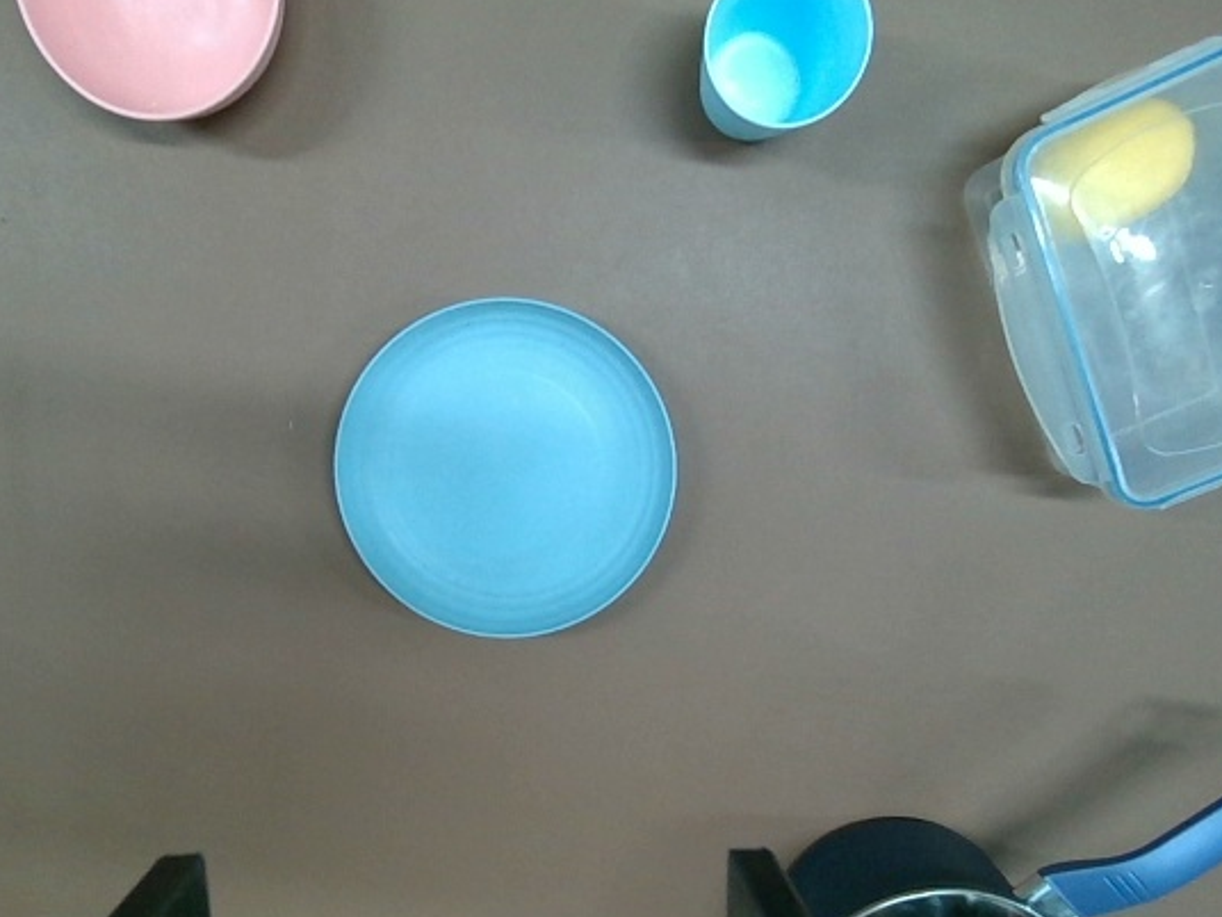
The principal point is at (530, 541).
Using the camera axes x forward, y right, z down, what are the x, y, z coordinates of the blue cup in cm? (47.1, 13.7, -26.3)
